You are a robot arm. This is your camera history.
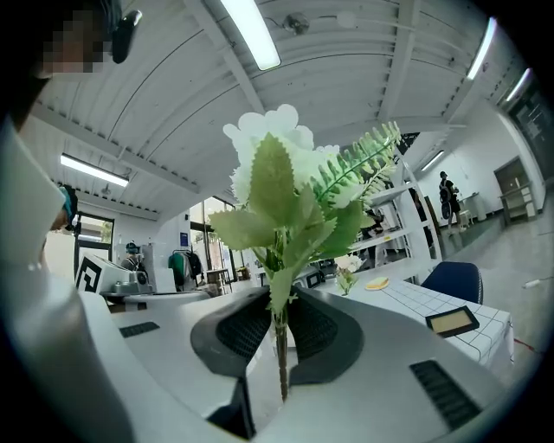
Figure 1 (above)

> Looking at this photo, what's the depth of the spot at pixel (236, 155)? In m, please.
I'd estimate 2.09m.
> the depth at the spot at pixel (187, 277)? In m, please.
Roughly 2.98m.
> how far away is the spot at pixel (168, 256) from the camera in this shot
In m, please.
It's roughly 3.07m from the lens.
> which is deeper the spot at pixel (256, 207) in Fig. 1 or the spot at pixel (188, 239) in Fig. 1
the spot at pixel (188, 239) in Fig. 1
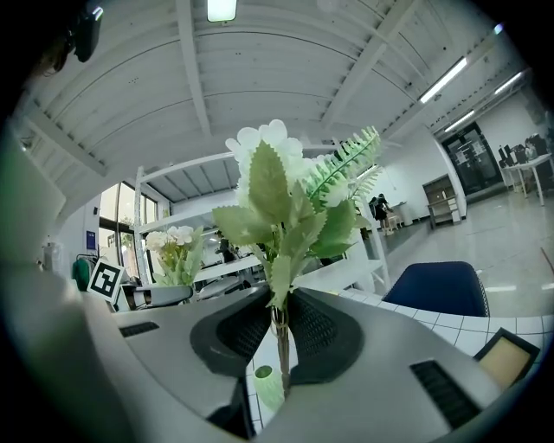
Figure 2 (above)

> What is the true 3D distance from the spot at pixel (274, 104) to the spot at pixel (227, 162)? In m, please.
Looks like 1.30m.
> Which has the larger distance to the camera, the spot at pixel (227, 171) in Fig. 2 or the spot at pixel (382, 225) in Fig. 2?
My answer is the spot at pixel (382, 225) in Fig. 2.
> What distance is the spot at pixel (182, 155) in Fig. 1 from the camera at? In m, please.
Estimated at 1.68m.
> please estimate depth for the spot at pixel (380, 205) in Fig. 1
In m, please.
About 1.61m.
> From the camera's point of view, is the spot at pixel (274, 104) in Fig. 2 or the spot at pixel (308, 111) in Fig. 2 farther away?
That would be the spot at pixel (308, 111) in Fig. 2.
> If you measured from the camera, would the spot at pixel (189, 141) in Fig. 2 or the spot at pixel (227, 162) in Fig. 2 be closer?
It's the spot at pixel (227, 162) in Fig. 2.
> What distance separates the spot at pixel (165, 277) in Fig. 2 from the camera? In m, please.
It's roughly 0.20m from the lens.
